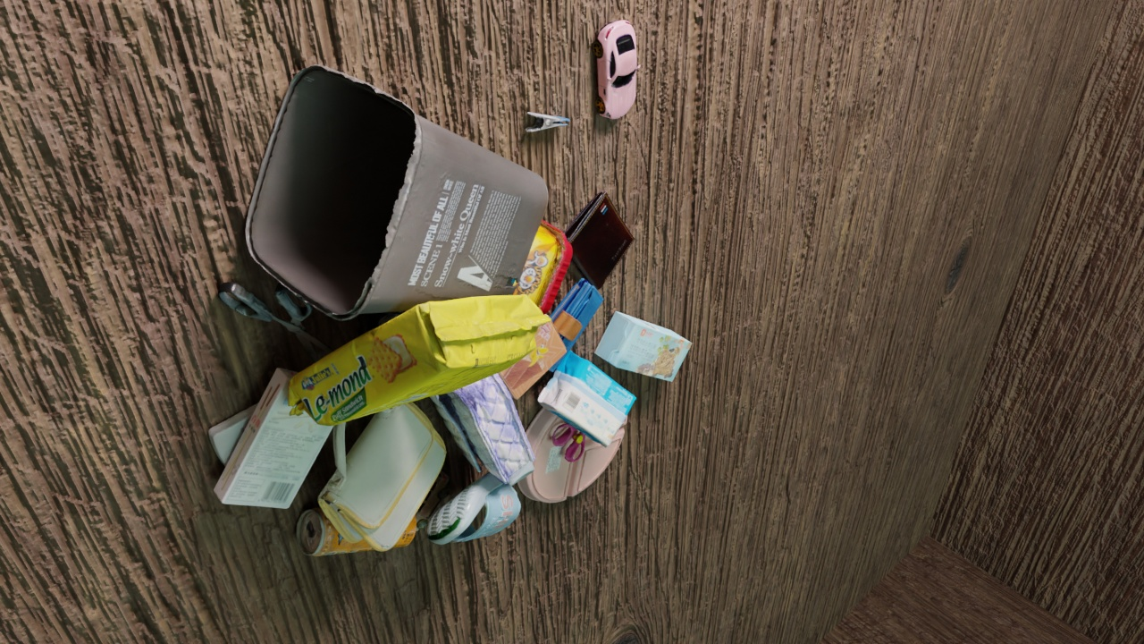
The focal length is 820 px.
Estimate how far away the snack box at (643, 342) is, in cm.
129.8
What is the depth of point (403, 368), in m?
0.792
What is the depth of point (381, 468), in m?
0.939
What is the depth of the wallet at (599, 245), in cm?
114.0
